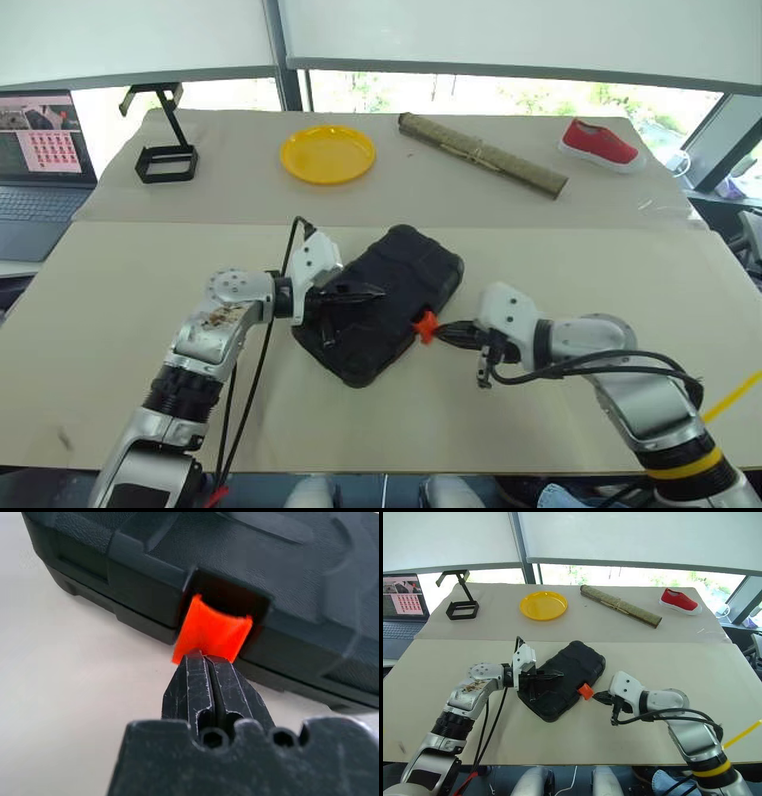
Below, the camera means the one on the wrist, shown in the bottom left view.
Would the spot at pixel 111,648 be farther from the viewpoint than the spot at pixel 153,553? Answer yes or no.
yes
From the spot at pixel 136,666, how far is the latch located at 213,633? (Unit: inches) Digits only.
2.6
Farther one, the latch located at 213,633 or the spot at pixel 136,666?
spot at pixel 136,666
Can you tell how far the spot at pixel 93,538 is from the camera? (Unit: inches) Digits only.
4.0
I'd like the distance from the camera to the spot at pixel 198,599. (Unit: inches) Digits only.
3.9
